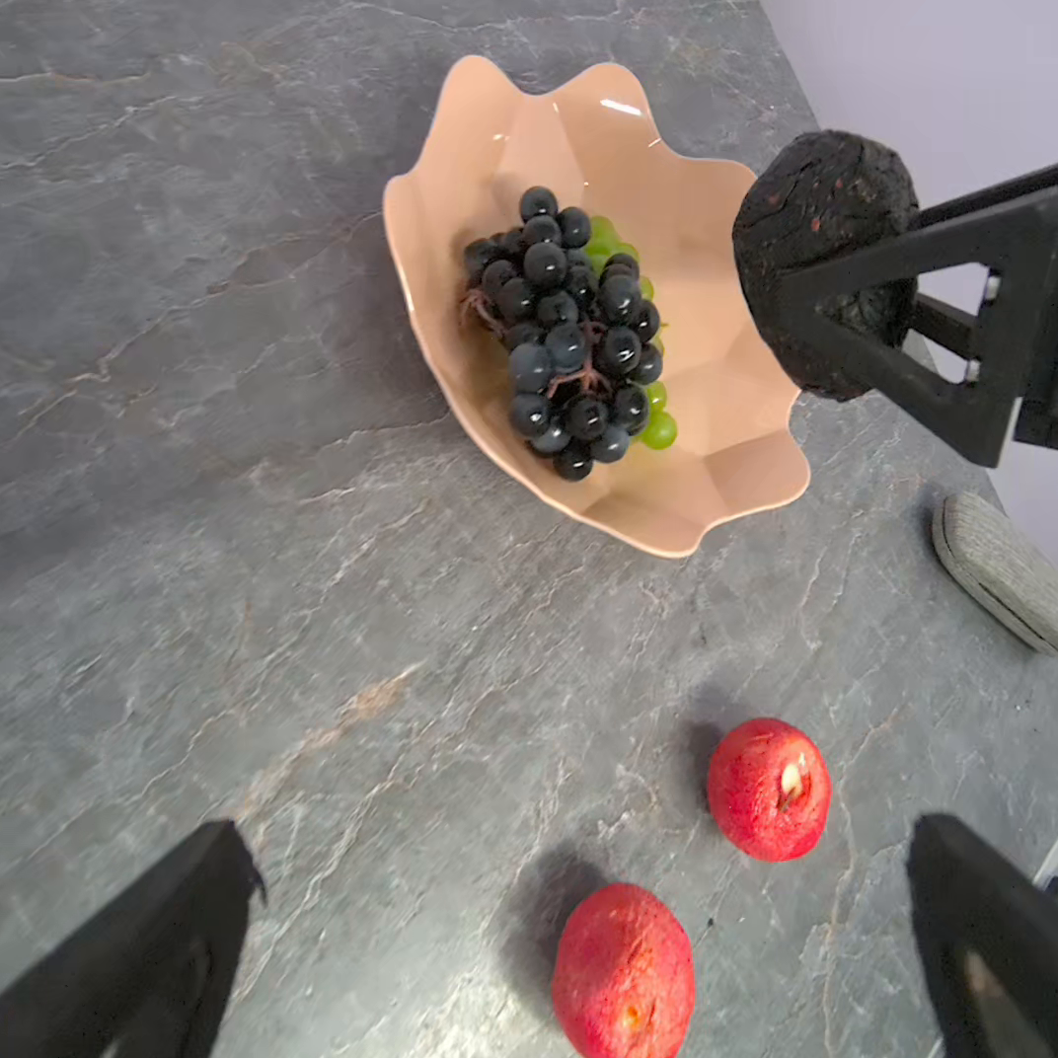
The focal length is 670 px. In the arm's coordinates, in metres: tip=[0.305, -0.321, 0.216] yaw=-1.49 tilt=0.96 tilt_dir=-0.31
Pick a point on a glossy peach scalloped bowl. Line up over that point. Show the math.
Glossy peach scalloped bowl: at (575, 139)
Spot straight below the gripper: (308, 812)
Offset right in the image ~ 0.091 m
Offset up in the image ~ 0.319 m
Image right, in the arm's axes = (cos(yaw), sin(yaw)) = (cos(-1.49), sin(-1.49)) = (0.081, -0.997)
Image up, in the arm's axes = (-sin(yaw), cos(yaw)) = (0.997, 0.081)
Move = offset right * image right + offset up * image up = 0.091 * (0.081, -0.997) + 0.319 * (0.997, 0.081) = (0.325, -0.065) m
Goal = tip + move = (0.305, -0.321) + (0.325, -0.065) = (0.630, -0.386) m
Length of the move = sqrt(0.325**2 + (-0.065)**2) = 0.331 m
Lined up before the move (within 0.02 m)? 0.331 >= 0.02, so no
